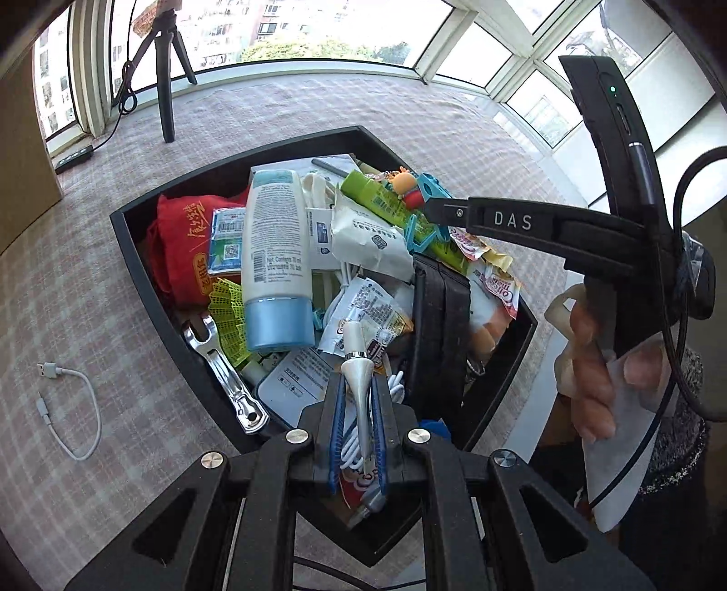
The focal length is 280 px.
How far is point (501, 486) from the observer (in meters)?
0.05

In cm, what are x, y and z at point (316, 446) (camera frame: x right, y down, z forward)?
(-1.3, 4.1, 7.5)

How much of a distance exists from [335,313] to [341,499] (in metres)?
0.15

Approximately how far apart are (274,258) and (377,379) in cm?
9.7

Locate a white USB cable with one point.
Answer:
[50, 370]

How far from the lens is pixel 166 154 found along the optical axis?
9.59 inches

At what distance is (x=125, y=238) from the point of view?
0.15m

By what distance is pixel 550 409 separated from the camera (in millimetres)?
326

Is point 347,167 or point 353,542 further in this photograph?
point 347,167

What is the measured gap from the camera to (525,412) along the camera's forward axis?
11.90 inches

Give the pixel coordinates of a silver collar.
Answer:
[356,358]

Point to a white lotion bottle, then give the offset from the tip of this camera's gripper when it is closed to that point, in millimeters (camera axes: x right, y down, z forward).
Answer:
(276,245), offset (-52, -74, 35)

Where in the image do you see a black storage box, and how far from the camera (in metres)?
(136, 268), 0.153 metres

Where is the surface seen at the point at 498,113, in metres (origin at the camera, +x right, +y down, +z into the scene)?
(0.608, -0.858, 0.891)

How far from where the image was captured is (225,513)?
53 mm

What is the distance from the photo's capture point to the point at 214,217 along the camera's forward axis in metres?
0.19

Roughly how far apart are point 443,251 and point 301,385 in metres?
0.18

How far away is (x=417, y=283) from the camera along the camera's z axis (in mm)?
214

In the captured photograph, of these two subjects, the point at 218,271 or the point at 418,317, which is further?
the point at 418,317

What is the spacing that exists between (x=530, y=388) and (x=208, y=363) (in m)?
0.37

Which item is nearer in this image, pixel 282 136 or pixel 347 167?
pixel 347 167

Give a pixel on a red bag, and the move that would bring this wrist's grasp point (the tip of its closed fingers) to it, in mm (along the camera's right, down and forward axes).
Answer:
(182, 236), offset (-138, -91, 51)
